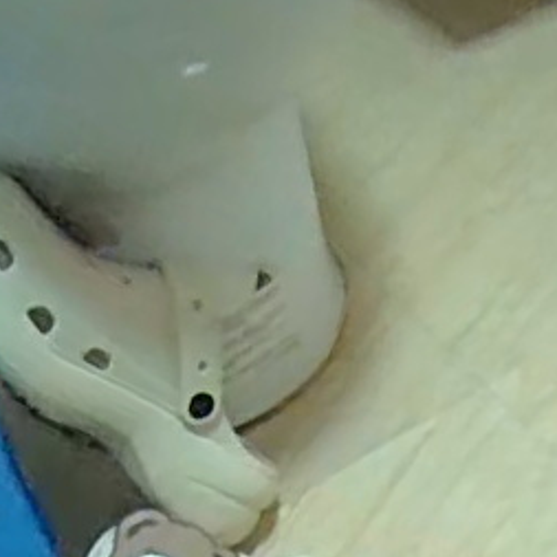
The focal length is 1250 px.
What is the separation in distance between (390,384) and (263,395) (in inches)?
3.39

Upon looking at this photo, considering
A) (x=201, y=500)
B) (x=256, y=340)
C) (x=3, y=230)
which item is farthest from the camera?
(x=256, y=340)

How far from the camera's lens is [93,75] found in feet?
2.021

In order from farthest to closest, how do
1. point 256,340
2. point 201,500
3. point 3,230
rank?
point 256,340
point 201,500
point 3,230

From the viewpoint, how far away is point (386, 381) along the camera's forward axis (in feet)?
2.747

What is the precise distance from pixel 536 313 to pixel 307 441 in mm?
194

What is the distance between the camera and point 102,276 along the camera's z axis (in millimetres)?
656

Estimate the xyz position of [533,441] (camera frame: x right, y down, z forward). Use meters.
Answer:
(0.162, 0.104, 0.785)

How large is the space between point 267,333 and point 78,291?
184mm

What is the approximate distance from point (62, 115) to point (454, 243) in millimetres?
377

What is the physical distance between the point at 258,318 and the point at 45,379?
182 millimetres

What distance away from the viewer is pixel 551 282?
88.2 cm

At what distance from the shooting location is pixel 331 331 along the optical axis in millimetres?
863

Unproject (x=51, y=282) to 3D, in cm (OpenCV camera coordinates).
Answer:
(-11.2, 0.2, 63.1)

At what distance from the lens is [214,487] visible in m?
0.703

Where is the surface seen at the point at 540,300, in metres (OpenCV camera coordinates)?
(0.185, 0.016, 0.870)

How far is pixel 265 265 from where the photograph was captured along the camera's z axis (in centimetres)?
78.0

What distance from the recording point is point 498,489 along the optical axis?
75.5 cm

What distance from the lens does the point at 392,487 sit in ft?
2.461

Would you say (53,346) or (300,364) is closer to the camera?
(53,346)

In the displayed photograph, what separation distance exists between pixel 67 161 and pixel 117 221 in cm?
4.5
